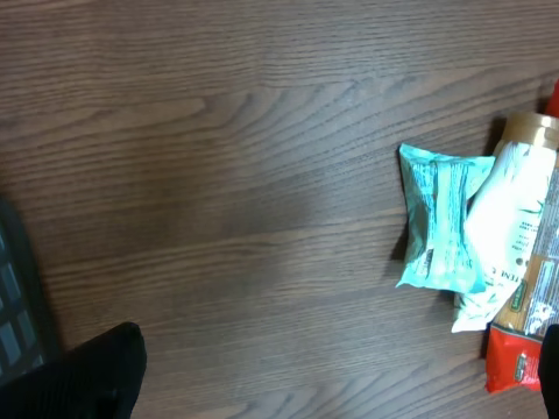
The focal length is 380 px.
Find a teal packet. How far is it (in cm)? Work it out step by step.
Pixel: (443, 178)
Opposite edges: (437, 289), (447, 156)
Apparent size = sqrt((447 - 437)**2 + (289 - 156)**2) = 133 px
Actual size ~ 12.0 cm
Distance = focal length * actual size / apparent size = 380 * 12.0 / 133 = 34.3 cm
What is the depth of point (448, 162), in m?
0.331
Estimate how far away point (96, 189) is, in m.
0.316
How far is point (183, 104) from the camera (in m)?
0.317
